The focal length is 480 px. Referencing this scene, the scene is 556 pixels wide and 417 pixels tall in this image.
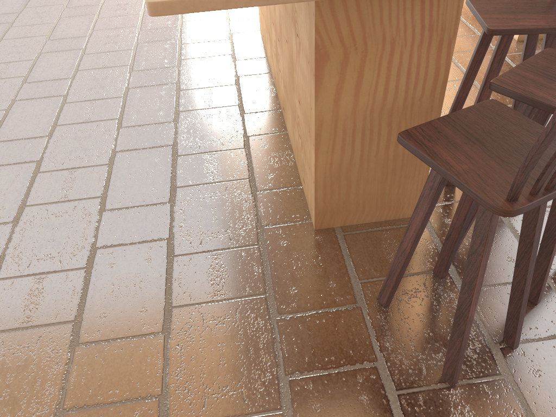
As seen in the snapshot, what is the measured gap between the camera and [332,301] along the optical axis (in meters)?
2.05

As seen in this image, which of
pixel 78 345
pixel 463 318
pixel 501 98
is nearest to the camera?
pixel 463 318

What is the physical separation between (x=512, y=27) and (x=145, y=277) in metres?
1.90

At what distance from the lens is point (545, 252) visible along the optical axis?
1852mm

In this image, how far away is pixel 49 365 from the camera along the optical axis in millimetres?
1893

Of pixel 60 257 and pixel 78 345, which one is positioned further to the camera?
pixel 60 257

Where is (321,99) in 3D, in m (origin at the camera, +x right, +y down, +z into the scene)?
(0.17, -0.43, 1.89)

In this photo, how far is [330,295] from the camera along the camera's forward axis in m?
2.07

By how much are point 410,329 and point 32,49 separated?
13.0 feet

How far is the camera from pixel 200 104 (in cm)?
334

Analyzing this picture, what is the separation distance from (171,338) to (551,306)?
1.56m

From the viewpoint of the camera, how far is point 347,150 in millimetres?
2075

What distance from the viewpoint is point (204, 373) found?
1831 mm

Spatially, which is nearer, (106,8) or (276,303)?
(276,303)

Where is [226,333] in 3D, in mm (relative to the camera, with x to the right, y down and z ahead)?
(-211, 507, 1959)

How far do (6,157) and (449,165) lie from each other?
2.72 m

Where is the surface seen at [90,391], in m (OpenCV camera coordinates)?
(-0.70, 0.69, 1.80)

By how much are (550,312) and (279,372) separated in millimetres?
1124

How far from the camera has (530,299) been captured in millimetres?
1996

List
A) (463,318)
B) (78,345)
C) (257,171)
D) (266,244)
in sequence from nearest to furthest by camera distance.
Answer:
(463,318)
(78,345)
(266,244)
(257,171)

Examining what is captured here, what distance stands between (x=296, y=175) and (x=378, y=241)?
25.5 inches

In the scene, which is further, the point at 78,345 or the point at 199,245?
the point at 199,245

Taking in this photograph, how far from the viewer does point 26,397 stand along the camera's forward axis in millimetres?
1797
